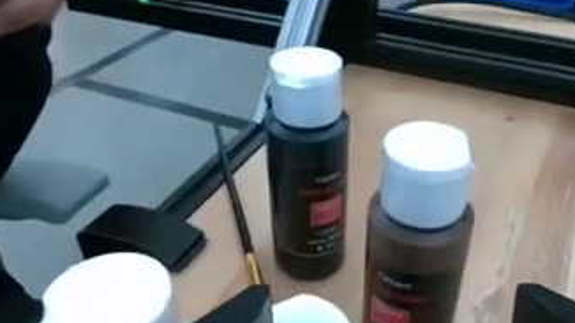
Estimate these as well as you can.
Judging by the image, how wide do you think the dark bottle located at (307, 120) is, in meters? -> 0.03m
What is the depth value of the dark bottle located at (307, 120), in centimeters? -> 21cm
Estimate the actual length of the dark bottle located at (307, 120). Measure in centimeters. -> 10cm
